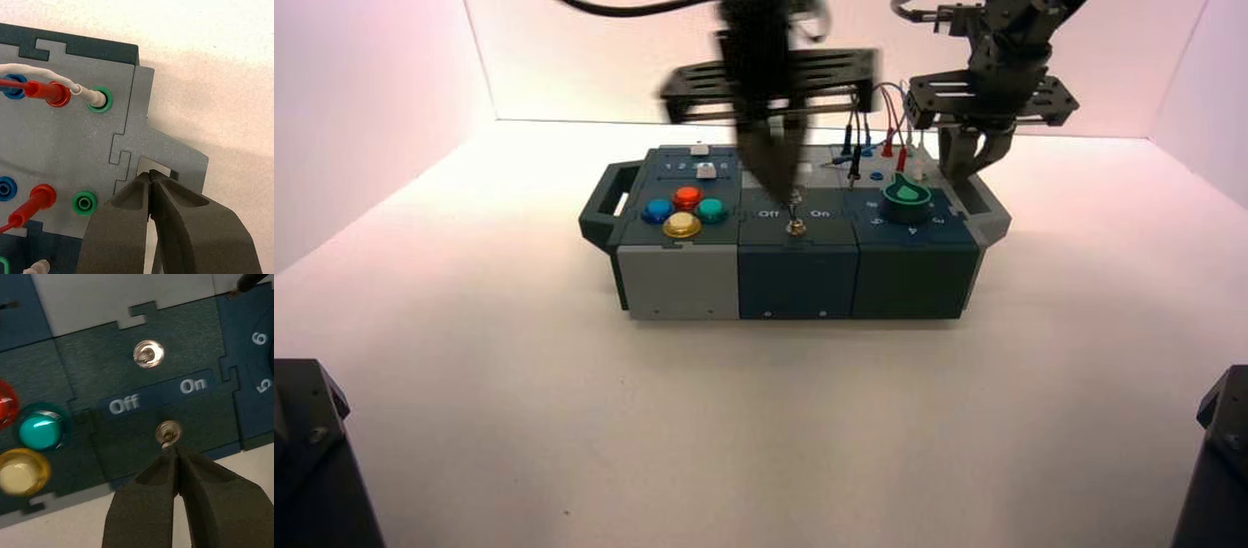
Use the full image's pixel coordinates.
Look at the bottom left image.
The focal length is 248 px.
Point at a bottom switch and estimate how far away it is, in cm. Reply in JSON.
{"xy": [167, 434], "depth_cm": 16.5}
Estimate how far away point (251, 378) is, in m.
0.163
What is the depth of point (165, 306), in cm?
14.3
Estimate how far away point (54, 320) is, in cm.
13.6
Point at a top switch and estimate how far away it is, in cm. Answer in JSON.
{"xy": [148, 354], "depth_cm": 14.9}
